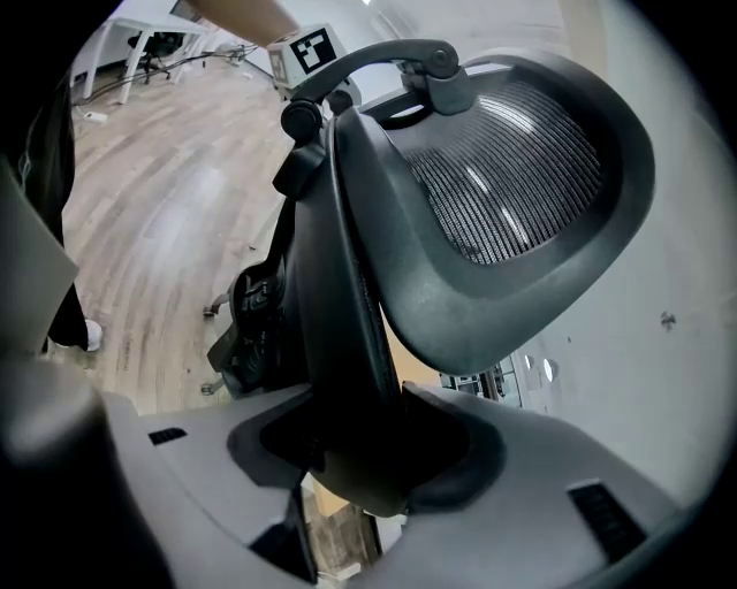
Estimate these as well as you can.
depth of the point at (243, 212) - 1103 millimetres.
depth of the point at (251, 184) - 1216 millimetres.
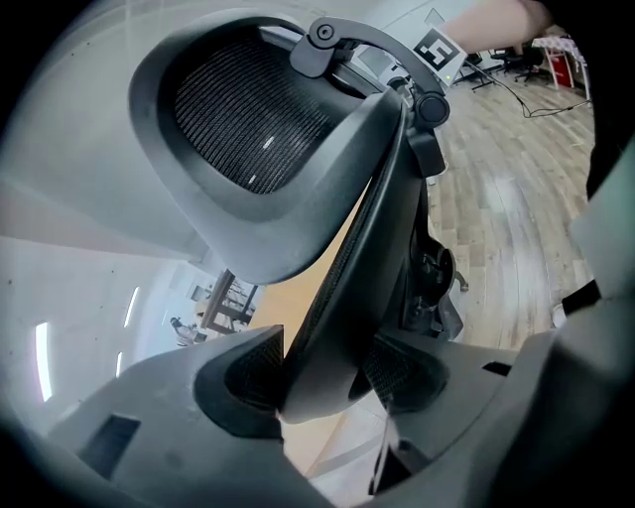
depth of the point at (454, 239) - 889 millimetres.
